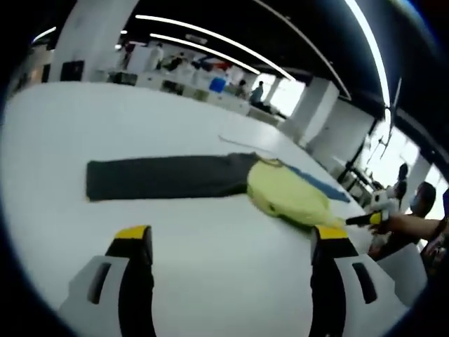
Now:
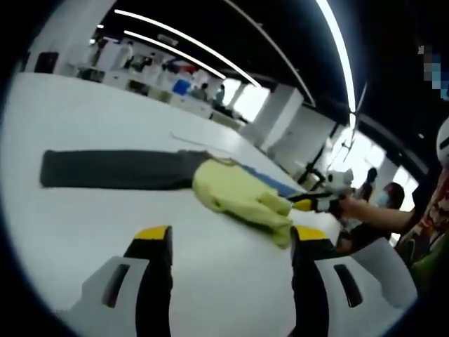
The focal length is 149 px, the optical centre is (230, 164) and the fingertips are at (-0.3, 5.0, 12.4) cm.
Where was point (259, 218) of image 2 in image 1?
[311, 221]
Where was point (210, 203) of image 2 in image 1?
[266, 208]
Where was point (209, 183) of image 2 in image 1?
[262, 187]
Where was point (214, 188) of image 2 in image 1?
[268, 192]
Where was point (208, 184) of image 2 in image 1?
[261, 189]
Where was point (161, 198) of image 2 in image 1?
[218, 205]
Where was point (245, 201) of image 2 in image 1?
[298, 204]
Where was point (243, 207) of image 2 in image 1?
[296, 210]
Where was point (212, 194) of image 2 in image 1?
[267, 199]
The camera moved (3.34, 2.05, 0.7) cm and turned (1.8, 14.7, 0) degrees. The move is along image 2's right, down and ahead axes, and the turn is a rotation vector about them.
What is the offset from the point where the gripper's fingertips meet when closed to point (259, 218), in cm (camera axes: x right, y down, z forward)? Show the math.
Same point in image 1: (311, 221)
Lens distortion: too large to triangulate
Depth ≈ 26.7 cm
Right of the camera ≈ 5.5 cm
Down from the camera ≈ 10.1 cm
From the fingertips = (right, down, depth) − fingertips = (5.5, 10.1, 26.7) − (-0.3, 5.0, 12.4) = (5.8, 5.1, 14.3) cm
Between the fingers? no
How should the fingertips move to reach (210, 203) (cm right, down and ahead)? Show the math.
Same point in image 1: (266, 208)
Lens distortion: too large to triangulate
Depth ≈ 27.2 cm
Right of the camera ≈ -3.7 cm
Down from the camera ≈ 7.3 cm
From the fingertips = (right, down, depth) − fingertips = (-3.7, 7.3, 27.2) − (-0.3, 5.0, 12.4) = (-3.4, 2.3, 14.8) cm
Between the fingers? no
